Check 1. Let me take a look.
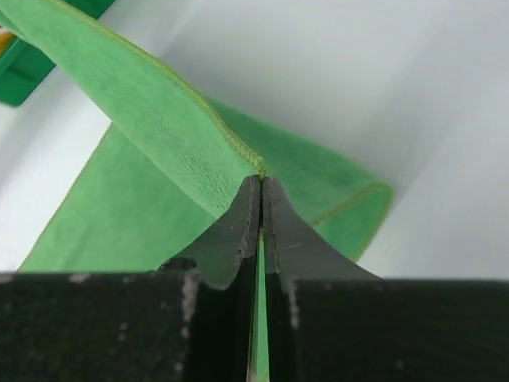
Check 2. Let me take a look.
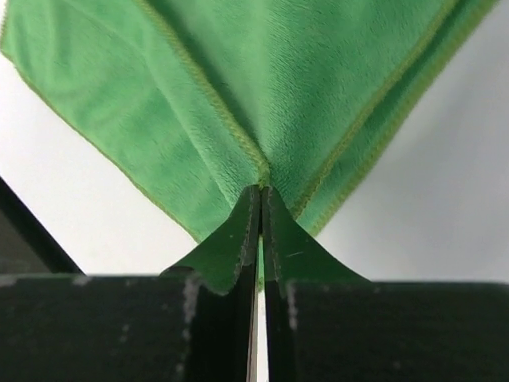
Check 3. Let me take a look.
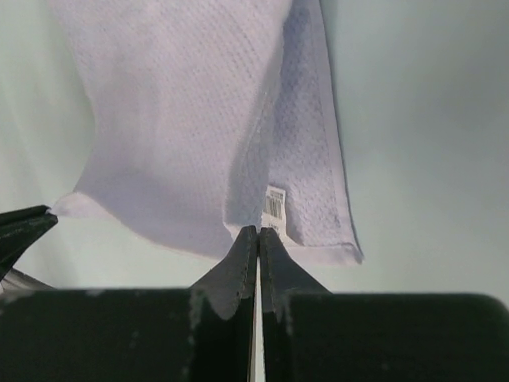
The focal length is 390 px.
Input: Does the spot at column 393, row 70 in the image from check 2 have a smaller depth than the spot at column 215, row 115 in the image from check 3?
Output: yes
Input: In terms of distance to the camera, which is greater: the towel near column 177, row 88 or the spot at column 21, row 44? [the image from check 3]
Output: the spot at column 21, row 44
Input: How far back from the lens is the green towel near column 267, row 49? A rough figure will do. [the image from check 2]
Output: 18 cm
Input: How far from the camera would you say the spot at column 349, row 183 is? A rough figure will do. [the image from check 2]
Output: 19 cm
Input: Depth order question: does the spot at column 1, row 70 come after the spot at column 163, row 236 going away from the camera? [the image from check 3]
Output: yes
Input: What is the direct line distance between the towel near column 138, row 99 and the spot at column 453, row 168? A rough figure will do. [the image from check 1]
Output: 22 cm
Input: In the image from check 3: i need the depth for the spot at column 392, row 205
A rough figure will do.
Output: 21 cm
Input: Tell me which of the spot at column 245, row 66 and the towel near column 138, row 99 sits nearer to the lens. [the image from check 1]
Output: the towel near column 138, row 99
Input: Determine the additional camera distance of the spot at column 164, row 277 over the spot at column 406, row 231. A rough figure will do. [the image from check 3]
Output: 19 cm
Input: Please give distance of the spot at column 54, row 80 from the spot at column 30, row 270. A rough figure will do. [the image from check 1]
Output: 26 cm
